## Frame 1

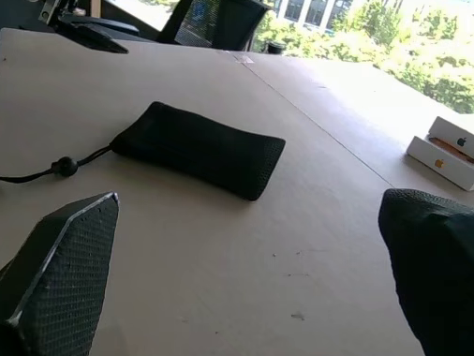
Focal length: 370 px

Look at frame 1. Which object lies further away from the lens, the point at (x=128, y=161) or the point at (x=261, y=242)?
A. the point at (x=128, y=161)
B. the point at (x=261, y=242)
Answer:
A
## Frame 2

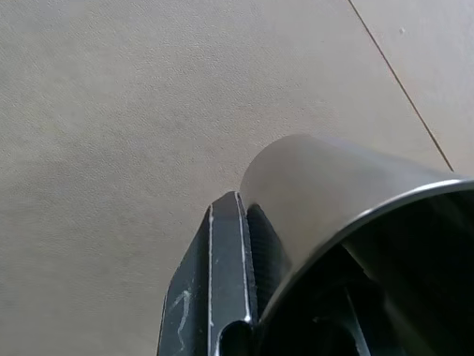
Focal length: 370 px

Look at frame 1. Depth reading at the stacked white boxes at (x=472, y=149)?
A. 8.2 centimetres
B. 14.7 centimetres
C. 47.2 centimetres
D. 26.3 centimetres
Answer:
C
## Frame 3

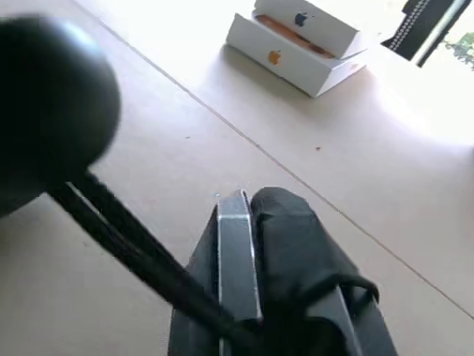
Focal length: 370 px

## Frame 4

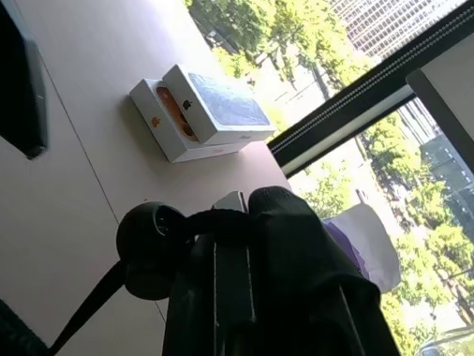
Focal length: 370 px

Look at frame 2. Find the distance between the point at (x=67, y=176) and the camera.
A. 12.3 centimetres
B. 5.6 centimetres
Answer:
A
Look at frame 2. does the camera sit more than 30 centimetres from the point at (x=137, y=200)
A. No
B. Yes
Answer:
A
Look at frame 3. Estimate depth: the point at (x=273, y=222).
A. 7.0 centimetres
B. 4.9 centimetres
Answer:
A
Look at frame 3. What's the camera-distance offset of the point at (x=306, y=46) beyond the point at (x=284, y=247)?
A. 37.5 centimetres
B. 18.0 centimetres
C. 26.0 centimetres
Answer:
C
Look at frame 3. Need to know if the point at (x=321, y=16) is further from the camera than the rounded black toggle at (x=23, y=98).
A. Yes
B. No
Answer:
A
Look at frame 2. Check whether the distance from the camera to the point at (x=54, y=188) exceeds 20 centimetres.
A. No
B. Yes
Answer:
A
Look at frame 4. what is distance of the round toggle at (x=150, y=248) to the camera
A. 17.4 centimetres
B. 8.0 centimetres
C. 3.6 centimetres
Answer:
B
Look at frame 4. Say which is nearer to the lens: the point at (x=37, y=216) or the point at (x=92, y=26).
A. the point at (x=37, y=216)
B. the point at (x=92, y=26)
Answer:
A
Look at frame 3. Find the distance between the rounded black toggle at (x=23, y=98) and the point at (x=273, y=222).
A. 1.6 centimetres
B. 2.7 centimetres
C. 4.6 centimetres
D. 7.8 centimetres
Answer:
C
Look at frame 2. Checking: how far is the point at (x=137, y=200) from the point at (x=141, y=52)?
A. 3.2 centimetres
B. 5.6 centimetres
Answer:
B
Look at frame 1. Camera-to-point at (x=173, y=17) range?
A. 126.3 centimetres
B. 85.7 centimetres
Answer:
A
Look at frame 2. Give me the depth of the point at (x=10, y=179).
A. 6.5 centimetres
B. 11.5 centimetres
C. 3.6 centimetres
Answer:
B
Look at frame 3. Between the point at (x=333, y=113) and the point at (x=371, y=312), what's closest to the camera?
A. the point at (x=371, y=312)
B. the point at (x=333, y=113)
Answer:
A
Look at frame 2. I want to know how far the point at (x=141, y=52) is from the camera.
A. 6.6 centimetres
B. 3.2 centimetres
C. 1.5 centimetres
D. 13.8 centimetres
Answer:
D
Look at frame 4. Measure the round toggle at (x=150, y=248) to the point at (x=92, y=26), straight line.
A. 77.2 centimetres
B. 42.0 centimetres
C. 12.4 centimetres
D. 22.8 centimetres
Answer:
B
